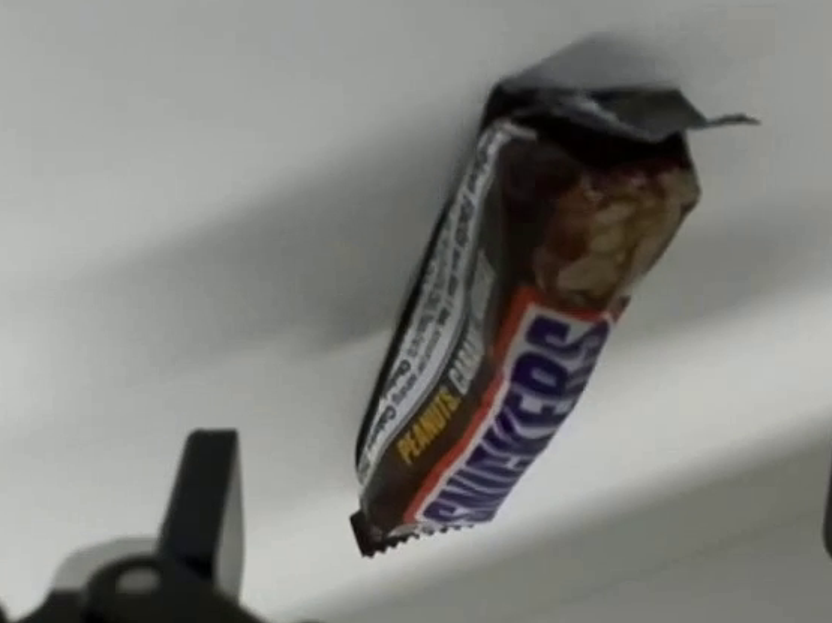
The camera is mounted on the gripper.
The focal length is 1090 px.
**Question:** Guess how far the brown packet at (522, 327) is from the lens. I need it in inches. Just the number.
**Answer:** 7.0

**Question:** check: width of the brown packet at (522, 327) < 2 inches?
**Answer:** yep

